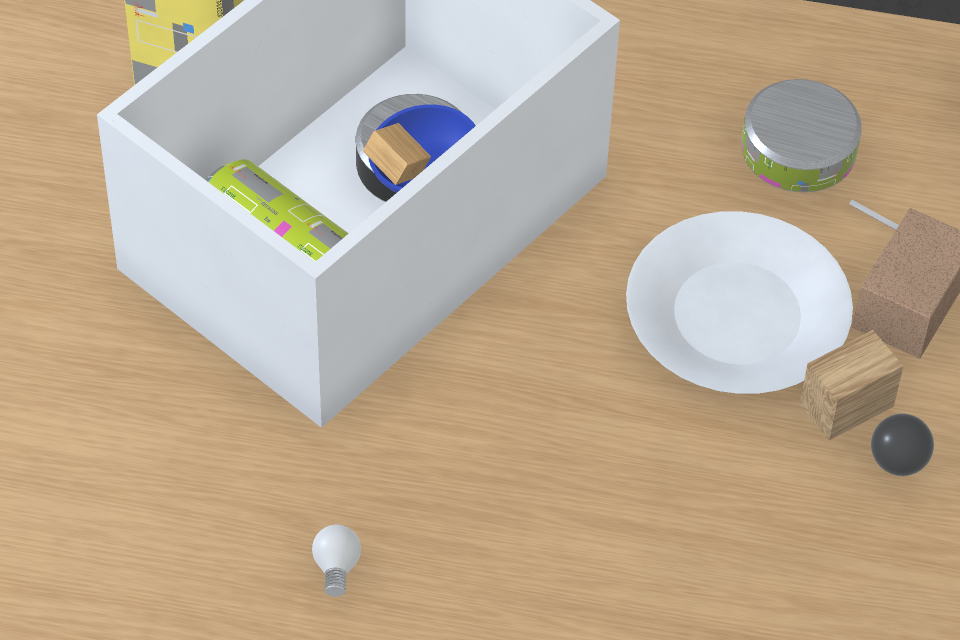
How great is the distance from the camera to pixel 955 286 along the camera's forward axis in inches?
80.11

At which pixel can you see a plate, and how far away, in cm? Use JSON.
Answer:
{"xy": [738, 301], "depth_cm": 205.3}

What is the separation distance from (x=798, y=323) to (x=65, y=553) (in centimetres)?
53.4

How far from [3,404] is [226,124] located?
0.823 ft

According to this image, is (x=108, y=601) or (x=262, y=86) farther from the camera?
(x=262, y=86)

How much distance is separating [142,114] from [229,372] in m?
0.192

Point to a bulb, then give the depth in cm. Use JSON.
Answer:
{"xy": [336, 556], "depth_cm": 189.6}

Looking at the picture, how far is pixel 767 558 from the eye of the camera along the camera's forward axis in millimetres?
1934

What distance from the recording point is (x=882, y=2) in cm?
332.7

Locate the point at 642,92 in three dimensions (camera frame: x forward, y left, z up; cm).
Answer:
(217.0, -12.1, 17.0)

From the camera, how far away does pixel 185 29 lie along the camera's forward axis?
6.700ft

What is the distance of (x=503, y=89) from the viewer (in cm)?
212.8

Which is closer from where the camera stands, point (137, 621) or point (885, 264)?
point (137, 621)

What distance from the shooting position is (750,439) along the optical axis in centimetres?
198.9

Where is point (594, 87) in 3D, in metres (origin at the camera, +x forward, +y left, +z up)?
(2.016, -0.079, 0.161)

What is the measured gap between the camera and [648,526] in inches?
76.63

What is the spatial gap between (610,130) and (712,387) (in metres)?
0.251

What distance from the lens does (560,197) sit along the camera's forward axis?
207.9 cm

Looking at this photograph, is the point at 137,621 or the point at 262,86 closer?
the point at 137,621
